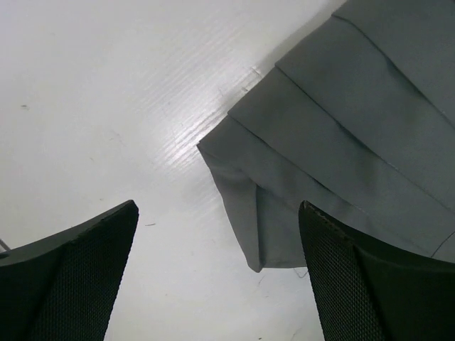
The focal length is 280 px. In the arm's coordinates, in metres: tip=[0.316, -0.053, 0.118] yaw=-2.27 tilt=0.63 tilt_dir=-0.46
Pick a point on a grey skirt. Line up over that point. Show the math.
Grey skirt: at (321, 154)
Going straight down, the gripper lands at: (237, 166)
Error right in the picture ≈ 0.062 m
Error up in the picture ≈ 0.014 m
Picture right, in the arm's axes = (cos(yaw), sin(yaw)) = (cos(-2.27), sin(-2.27)) = (-0.644, -0.765)
Picture up, in the arm's axes = (-sin(yaw), cos(yaw)) = (0.765, -0.644)
Move = error right × picture right + error up × picture up = 0.062 × (-0.644, -0.765) + 0.014 × (0.765, -0.644) = (-0.029, -0.056) m
New position = tip + move = (0.316, -0.053) + (-0.029, -0.056) = (0.287, -0.109) m
Distance to move = √((-0.029)² + (-0.056)²) = 0.063 m
Lined up to begin with (within 0.02 m)? 0.063 ≥ 0.02, so no
